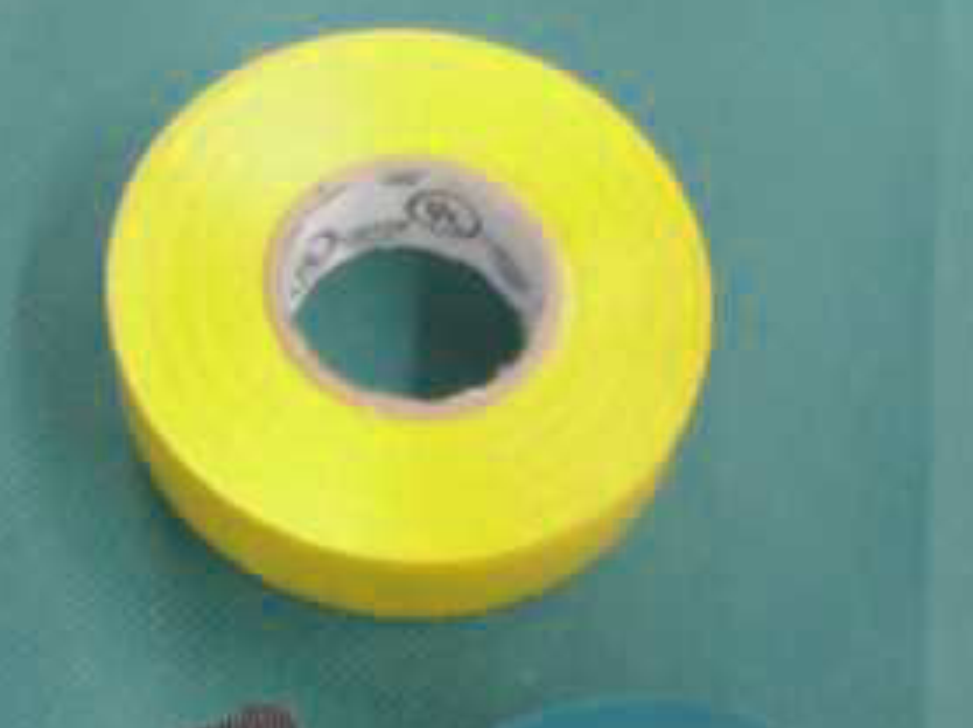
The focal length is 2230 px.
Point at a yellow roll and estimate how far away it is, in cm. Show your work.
Pixel: (369, 502)
Edges: (110, 323), (708, 323)
Size in the image = 708 - 110 = 598 px
Real size ≈ 7.3 cm
Depth = focal length × real size / size in the image = 2230 × 7.3 / 598 = 27.2 cm
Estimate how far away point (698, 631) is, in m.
0.28
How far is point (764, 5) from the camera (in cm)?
31.8
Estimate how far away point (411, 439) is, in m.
0.27
